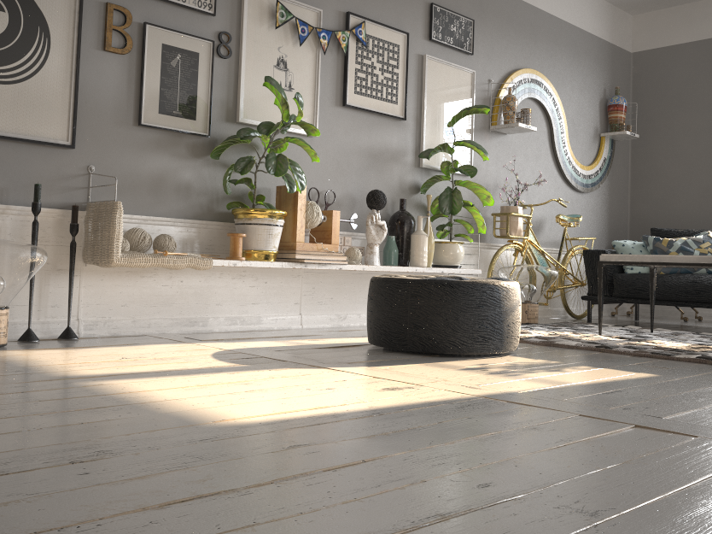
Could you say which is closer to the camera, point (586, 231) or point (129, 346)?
point (129, 346)

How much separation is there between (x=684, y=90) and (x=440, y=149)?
333cm

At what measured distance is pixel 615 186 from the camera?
7.29m

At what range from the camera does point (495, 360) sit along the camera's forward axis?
3.25 metres

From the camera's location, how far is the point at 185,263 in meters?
3.65

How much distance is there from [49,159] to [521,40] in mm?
4072

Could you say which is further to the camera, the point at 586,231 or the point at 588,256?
the point at 586,231

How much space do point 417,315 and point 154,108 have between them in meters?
1.73

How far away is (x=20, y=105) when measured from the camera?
336 cm

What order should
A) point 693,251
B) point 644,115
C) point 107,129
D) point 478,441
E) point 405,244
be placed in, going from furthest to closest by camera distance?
point 644,115
point 693,251
point 405,244
point 107,129
point 478,441

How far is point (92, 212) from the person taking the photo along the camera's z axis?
11.7ft

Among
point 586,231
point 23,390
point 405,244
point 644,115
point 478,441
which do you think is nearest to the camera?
point 478,441

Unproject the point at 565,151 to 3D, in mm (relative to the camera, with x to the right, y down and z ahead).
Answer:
(1837, -1010, 6572)

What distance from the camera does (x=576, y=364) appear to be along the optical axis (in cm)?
324

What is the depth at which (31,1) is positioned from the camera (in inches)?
133

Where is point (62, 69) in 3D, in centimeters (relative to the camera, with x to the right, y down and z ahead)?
(-137, -92, 349)

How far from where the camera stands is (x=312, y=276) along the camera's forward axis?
4.63 m

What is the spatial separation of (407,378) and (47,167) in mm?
2010

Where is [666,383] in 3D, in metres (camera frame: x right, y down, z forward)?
(1.13, 0.42, 2.76)

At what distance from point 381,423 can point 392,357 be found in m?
1.36

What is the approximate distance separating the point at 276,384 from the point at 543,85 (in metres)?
4.71

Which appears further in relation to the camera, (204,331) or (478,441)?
(204,331)

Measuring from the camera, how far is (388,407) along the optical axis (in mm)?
2094
